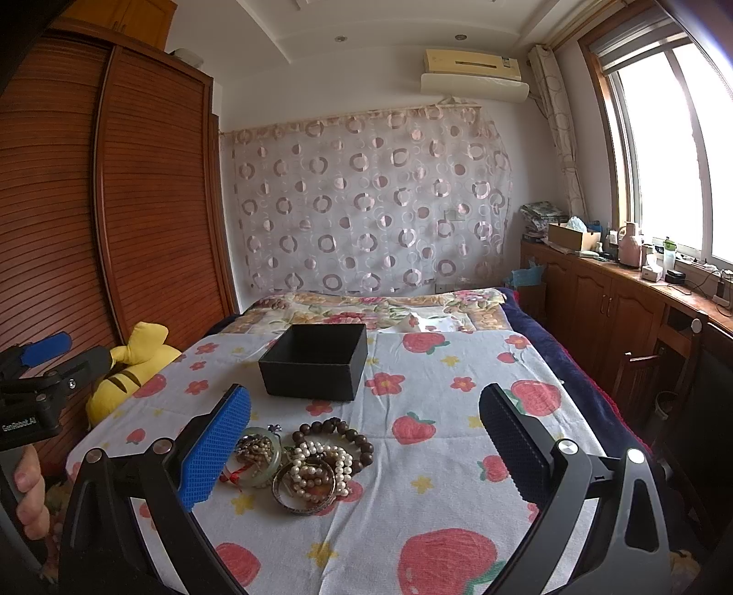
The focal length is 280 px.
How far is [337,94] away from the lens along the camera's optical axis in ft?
5.854

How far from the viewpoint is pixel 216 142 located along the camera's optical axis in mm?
1871

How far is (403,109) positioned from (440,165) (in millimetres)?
547

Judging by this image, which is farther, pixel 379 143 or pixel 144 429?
pixel 379 143

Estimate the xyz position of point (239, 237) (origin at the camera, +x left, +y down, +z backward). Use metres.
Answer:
(1.091, -0.618, -2.226)

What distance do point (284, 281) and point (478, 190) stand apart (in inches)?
69.01

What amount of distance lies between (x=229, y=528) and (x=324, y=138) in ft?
7.632

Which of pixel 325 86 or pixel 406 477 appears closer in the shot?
pixel 406 477

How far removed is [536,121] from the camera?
5.463 feet

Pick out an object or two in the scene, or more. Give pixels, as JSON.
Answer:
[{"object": "pearl strand", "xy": [320, 462]}, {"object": "green jade bangle", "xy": [260, 457]}, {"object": "brown bead bracelet", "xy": [347, 434]}]

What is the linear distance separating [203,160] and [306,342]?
4.160 ft

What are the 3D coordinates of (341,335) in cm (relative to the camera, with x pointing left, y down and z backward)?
(3.8, 4.3, -44.7)

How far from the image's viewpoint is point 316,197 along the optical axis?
2.077 metres

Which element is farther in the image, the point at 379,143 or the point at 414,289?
the point at 414,289

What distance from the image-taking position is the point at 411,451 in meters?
0.260

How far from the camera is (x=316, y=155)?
1964mm

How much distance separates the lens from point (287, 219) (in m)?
2.153

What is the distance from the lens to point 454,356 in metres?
0.431
